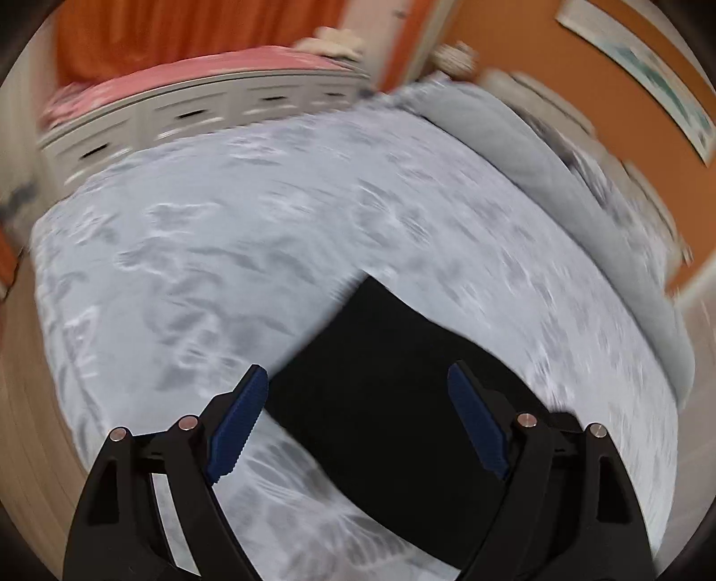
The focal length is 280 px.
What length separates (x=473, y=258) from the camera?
401 millimetres

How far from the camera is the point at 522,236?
52.4 centimetres

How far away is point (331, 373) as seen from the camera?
23.1 centimetres

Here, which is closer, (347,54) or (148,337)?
(148,337)

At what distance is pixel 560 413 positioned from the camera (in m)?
0.272

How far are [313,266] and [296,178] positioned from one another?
173 mm

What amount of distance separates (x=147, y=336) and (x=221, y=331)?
7.4 centimetres

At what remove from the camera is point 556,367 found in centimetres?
32.3

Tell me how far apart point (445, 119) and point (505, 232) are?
569mm

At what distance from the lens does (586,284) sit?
1.749 ft

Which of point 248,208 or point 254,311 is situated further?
point 248,208

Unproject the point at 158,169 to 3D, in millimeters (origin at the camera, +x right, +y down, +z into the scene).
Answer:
(-308, -190, 317)

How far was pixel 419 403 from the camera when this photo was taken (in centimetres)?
23.3

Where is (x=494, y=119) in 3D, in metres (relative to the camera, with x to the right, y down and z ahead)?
(0.492, -0.610, 0.749)

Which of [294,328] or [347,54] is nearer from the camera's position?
[294,328]

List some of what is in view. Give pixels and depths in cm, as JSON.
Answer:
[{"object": "grey bolster", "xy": [536, 147], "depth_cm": 73.3}, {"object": "bed cover", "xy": [201, 250], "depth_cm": 26.2}, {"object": "pants", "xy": [394, 402], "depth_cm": 22.9}]

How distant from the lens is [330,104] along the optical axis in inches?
58.65

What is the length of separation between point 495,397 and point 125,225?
39.0cm
